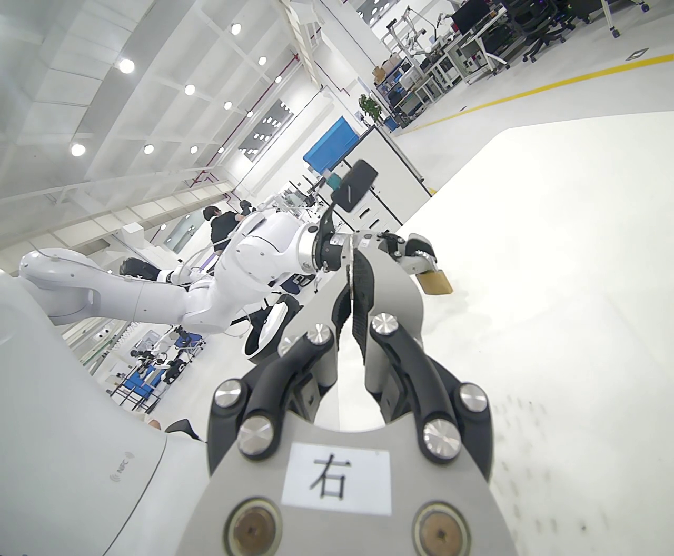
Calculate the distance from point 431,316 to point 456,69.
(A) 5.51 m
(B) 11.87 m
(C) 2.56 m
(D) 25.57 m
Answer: A
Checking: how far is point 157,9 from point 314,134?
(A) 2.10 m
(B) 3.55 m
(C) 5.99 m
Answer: B
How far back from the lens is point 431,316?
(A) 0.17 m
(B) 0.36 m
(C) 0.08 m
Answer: B
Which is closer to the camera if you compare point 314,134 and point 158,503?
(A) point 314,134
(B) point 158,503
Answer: B
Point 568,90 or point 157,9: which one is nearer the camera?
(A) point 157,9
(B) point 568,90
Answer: B
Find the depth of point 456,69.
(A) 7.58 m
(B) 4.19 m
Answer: B
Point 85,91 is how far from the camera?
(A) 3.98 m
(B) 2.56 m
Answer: B
